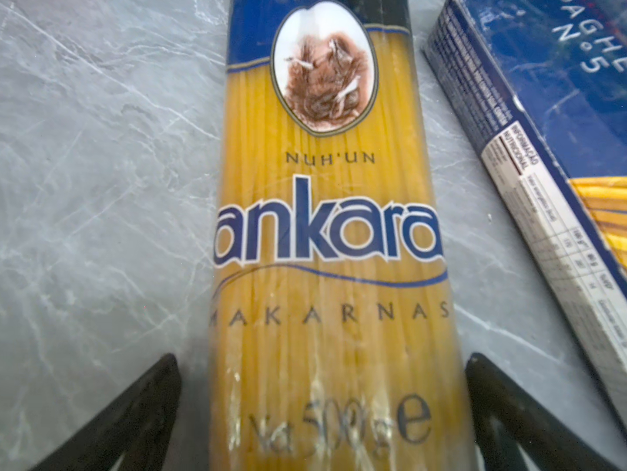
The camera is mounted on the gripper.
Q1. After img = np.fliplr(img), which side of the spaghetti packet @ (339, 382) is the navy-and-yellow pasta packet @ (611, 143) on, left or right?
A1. left

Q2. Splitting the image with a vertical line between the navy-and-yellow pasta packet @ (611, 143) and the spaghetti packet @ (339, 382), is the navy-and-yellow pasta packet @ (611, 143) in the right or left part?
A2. right

